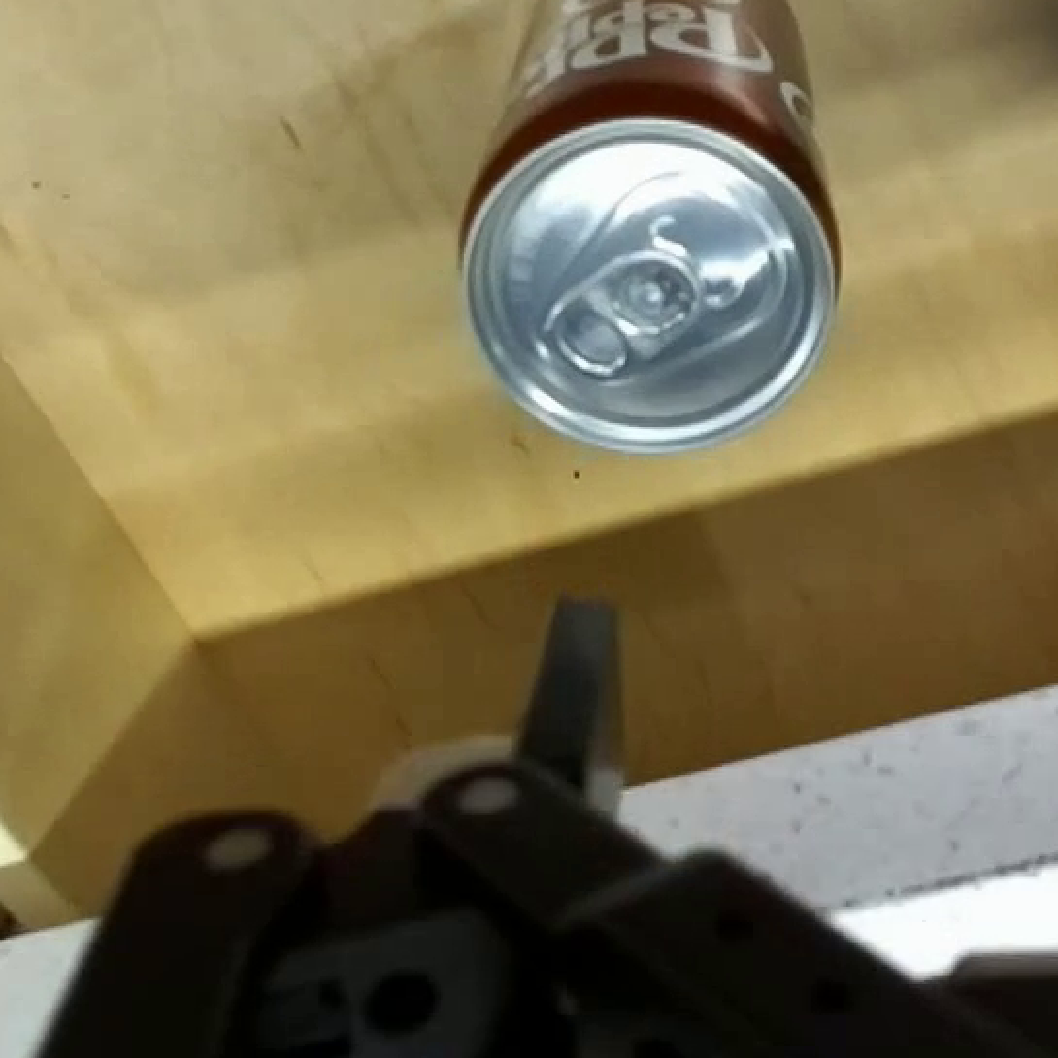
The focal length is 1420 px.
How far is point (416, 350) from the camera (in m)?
0.326
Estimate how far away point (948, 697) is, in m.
0.380
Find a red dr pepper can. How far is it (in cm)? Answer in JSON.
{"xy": [649, 218], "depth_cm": 19.9}
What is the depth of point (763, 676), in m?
0.378
